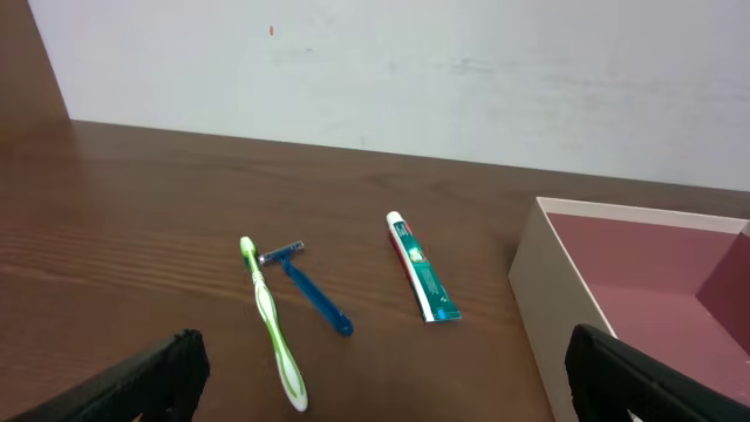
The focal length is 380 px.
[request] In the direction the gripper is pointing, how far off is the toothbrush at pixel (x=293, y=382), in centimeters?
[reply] 10.5 centimeters.
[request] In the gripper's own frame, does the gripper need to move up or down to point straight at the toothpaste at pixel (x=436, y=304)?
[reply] Down.
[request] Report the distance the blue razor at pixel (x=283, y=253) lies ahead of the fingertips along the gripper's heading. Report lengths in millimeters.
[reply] 246 millimeters.
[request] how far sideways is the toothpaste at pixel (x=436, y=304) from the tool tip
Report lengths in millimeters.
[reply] 50 millimeters right.
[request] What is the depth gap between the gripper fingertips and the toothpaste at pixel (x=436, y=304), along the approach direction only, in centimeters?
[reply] 18.6 centimeters.
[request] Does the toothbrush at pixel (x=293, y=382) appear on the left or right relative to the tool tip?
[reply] Left.
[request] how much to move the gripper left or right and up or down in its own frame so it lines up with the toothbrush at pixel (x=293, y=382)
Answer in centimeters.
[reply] 5.5 centimeters left, then 14.0 centimeters down.
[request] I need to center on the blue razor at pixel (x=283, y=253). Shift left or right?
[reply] Left.
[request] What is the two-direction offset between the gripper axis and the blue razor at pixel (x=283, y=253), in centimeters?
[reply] 9.3 centimeters left, then 12.9 centimeters down.
